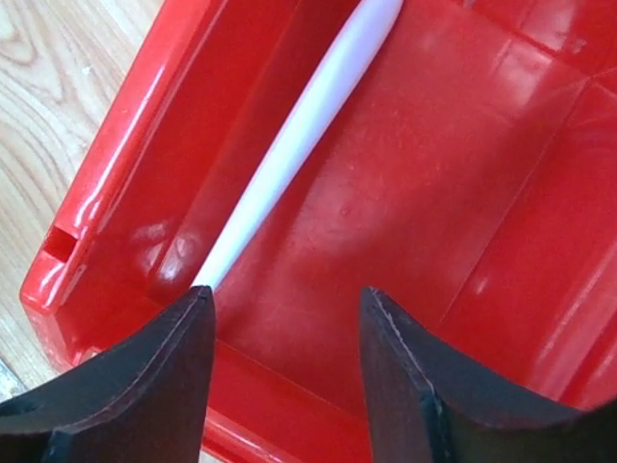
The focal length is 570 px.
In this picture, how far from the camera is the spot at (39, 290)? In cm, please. 13.2 centimetres
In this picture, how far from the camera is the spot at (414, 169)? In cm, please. 20.1 centimetres
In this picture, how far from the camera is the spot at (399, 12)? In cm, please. 19.4 centimetres
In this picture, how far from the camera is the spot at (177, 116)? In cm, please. 13.5 centimetres
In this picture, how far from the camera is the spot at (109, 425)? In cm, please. 6.7 centimetres
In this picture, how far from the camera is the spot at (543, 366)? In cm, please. 12.8 centimetres
